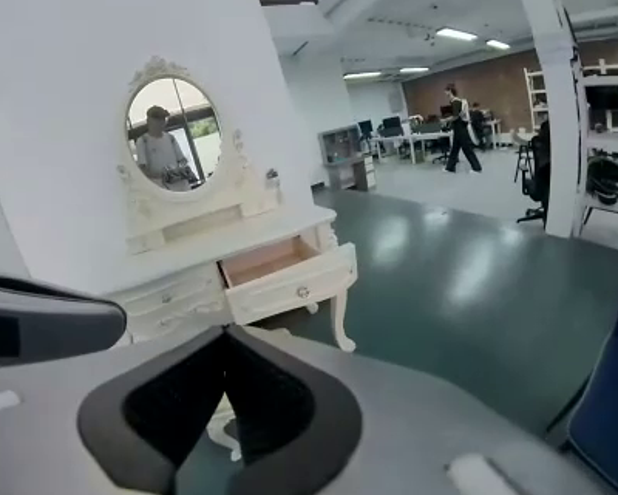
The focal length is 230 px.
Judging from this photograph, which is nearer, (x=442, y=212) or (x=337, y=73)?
(x=442, y=212)

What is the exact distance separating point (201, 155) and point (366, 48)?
494.3 centimetres

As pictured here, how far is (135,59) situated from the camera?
2.145 ft

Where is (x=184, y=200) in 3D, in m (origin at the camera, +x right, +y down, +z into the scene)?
(-0.579, -0.220, 0.977)

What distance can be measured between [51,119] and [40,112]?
0.264 ft

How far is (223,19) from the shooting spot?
0.81 meters

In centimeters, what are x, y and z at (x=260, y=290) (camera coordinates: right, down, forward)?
(-12.7, 11.7, 62.5)

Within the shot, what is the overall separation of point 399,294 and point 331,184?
332.1 centimetres

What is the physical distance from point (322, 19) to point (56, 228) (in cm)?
392.2

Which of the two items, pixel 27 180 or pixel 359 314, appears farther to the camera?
pixel 359 314

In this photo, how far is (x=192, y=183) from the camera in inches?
38.83

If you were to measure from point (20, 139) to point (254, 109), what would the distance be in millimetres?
1210

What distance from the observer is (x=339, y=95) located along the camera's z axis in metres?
4.36

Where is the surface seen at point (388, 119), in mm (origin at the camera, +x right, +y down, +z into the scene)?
(2225, -3190, 5732)

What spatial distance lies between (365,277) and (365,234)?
2.571ft

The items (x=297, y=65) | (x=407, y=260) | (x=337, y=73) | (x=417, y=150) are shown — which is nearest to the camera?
(x=407, y=260)

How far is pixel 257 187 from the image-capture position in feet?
3.73

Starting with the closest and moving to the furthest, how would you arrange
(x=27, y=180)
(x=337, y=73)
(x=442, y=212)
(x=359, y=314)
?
(x=27, y=180)
(x=359, y=314)
(x=442, y=212)
(x=337, y=73)

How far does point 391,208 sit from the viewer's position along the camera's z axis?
120.85 inches

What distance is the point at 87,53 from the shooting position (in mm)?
519

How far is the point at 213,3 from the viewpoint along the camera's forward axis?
2.473ft

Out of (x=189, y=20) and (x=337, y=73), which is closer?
(x=189, y=20)

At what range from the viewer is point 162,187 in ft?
3.02
